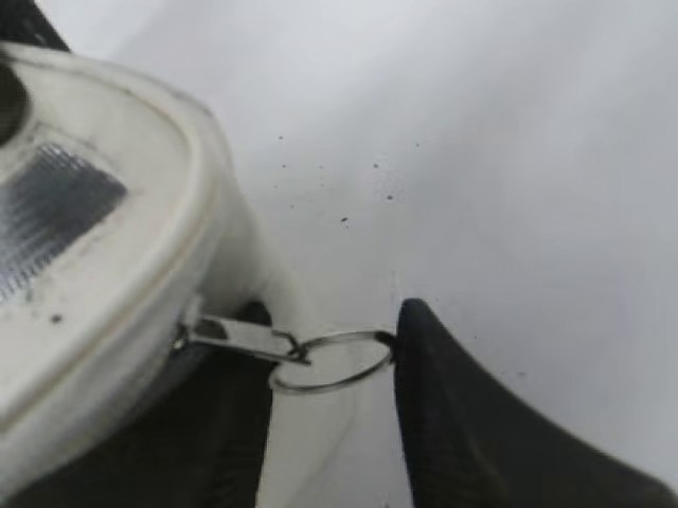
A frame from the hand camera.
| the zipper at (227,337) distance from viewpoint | 3.9 in. |
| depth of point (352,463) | 6.0 in. |
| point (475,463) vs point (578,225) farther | Point (578,225). |
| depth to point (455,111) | 7.6 in. |
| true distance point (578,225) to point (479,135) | 1.8 in. |
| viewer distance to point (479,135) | 7.3 in. |
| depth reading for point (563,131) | 7.1 in. |
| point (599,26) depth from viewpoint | 7.5 in. |
